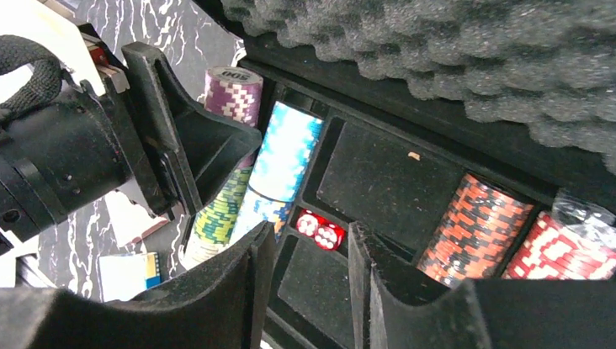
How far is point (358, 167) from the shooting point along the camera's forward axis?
27.1 cm

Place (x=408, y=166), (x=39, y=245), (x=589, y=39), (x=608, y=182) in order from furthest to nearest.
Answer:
(x=39, y=245) > (x=408, y=166) > (x=608, y=182) > (x=589, y=39)

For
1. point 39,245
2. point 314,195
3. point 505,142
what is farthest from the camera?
point 39,245

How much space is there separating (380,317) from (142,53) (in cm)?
15.9

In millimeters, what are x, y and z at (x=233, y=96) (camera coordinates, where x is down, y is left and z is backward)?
(-55, 52, -262)

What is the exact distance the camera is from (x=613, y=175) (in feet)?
0.518

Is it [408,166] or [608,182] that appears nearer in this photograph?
[608,182]

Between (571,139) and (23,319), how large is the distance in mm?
195

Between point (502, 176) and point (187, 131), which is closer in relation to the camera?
point (502, 176)

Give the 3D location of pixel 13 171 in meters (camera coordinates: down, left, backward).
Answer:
(-0.001, 0.126, -0.162)

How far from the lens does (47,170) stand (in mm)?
170

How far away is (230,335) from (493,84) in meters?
0.145

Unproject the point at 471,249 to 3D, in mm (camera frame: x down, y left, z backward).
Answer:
(41, -89, -192)

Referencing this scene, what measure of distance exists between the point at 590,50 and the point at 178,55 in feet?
1.219

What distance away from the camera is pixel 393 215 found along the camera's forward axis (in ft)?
0.843

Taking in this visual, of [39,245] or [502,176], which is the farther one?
[39,245]

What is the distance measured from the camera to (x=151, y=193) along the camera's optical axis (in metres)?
0.205

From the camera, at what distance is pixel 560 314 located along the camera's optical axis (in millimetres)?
31

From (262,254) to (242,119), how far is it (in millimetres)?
165

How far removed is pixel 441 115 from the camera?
0.670 ft

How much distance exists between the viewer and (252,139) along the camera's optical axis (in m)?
0.267

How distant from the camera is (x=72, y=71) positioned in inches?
6.69

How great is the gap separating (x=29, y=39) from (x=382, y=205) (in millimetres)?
214
